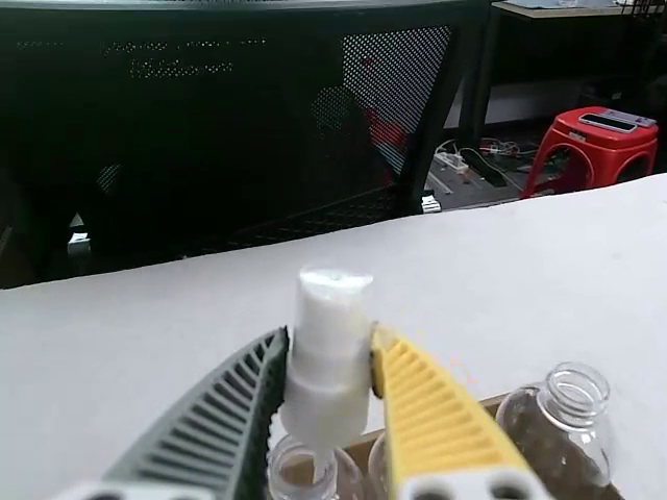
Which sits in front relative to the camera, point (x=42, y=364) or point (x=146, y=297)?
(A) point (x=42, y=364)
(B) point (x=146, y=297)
(A)
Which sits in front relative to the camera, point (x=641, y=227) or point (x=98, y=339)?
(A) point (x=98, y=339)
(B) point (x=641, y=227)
(A)
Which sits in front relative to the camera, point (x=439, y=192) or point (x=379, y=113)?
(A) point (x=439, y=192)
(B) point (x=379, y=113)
(B)
